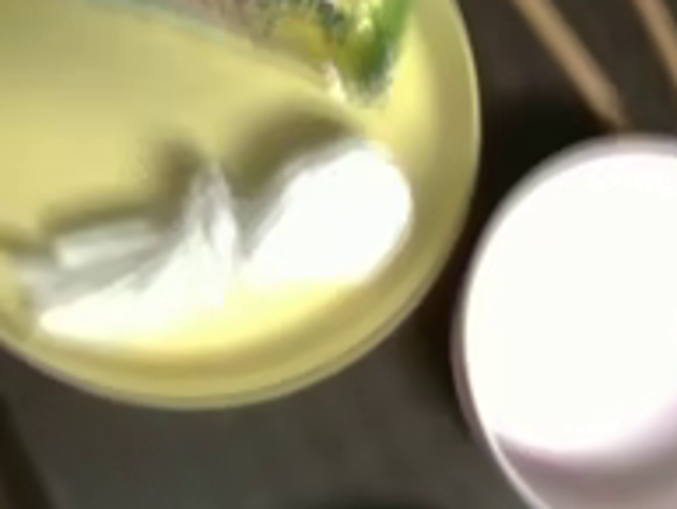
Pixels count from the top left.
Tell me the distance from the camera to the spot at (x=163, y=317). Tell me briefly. The depth is 34.8 cm.
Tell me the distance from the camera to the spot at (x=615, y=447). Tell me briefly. The depth is 37.9 cm.
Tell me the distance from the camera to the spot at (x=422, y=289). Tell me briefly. The depth is 35.9 cm.
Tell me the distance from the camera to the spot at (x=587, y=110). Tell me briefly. The depth is 39.7 cm.
